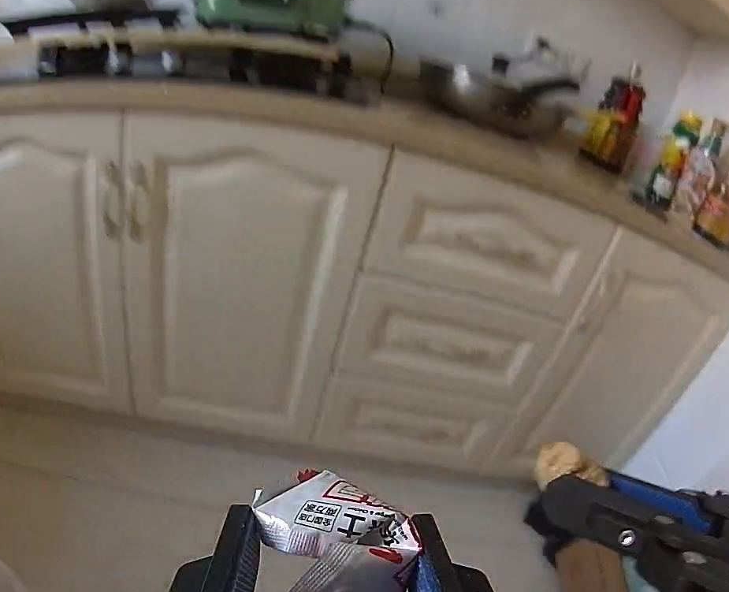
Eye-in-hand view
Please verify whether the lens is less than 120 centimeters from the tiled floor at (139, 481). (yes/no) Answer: Yes.
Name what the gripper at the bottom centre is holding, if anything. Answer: A crumpled white and red wrapper
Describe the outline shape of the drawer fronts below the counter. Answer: Roughly rectangular
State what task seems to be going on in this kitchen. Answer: Someone or a robot seems to be picking up an empty wrapper to tidy the kitchen.
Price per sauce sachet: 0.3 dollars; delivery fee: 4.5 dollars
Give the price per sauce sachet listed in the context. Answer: 0.3 dollars
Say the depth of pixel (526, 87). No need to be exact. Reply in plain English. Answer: I'd say 77 centimeters.
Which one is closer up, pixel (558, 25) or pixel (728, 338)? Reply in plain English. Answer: Should be pixel (728, 338).
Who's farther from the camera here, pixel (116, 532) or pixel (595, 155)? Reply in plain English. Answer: Probably pixel (595, 155).
